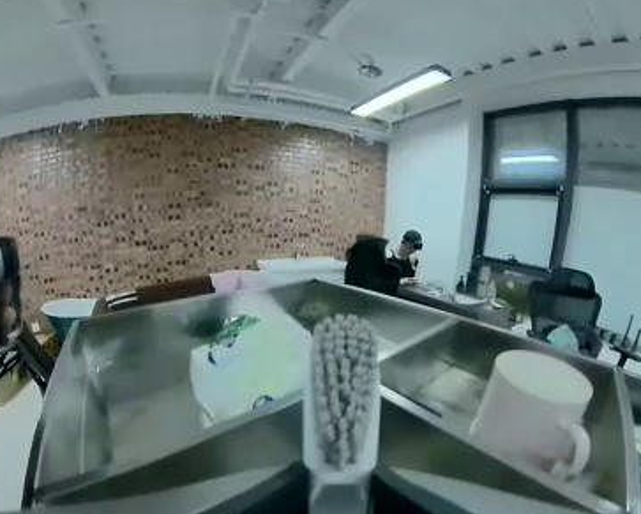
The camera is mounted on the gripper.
### Of the point at <408, 389> and the white mug @ <537, 410>, which is a longer way from the camera?
the point at <408, 389>

### Distance from camera to the point at <135, 287>: does it exceed 21 feet? True or false?
false

### From the camera's point of view, is the point at <580, 345> or the point at <170, 170> farther away?
the point at <170, 170>

### Where along the depth axis is the point at <255, 126>, counting from the camera? Roughly is fine.
roughly 10 feet

### Let me know the depth of the point at <403, 140>. Roughly is fine.
roughly 11 feet

### So how far away from us is the point at <279, 366> in this picture? Roughly is fine.
roughly 1 foot

### What is the true 3D distance from the point at <408, 389> to the point at <170, 170>? Roughly is fine.
roughly 11 feet

